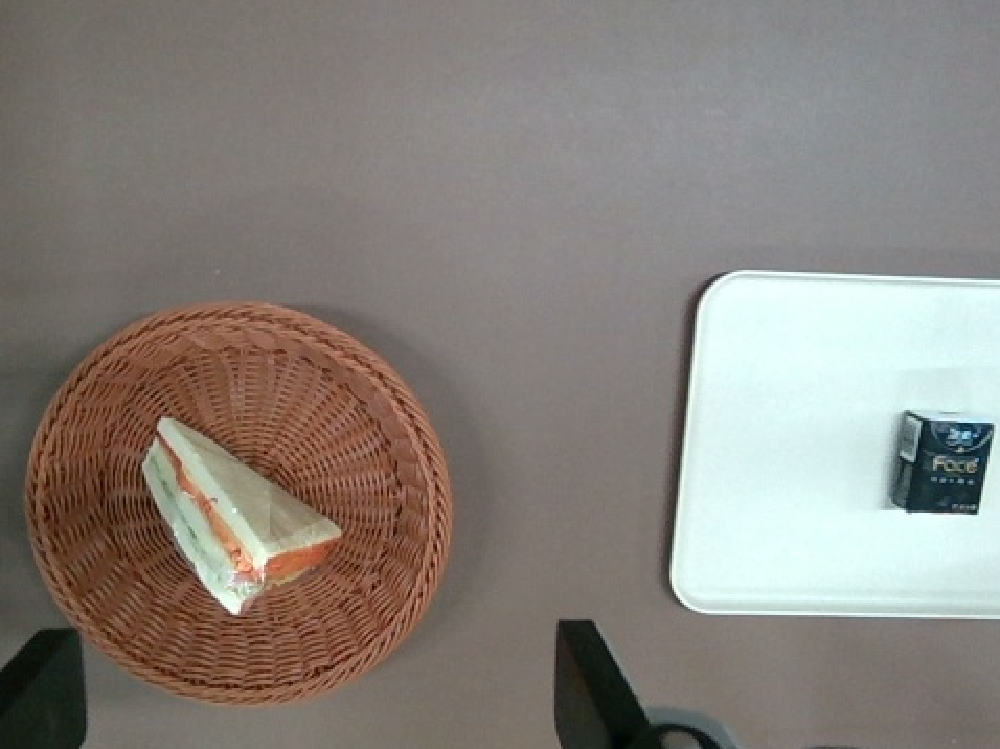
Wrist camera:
What distance separates the sandwich from the camera? (Unit: cm) Tell me briefly.
=> About 50.4 centimetres.
I'm about to grab the round reddish-brown basket. How wide is it? (Unit: cm) Tell me briefly.
=> Approximately 29.2 centimetres.
What is the Euclidean distance between the round reddish-brown basket at pixel (379, 586) and the small black box at pixel (946, 463)? (Unit: cm) Tell me briefly.
=> roughly 42.2 centimetres
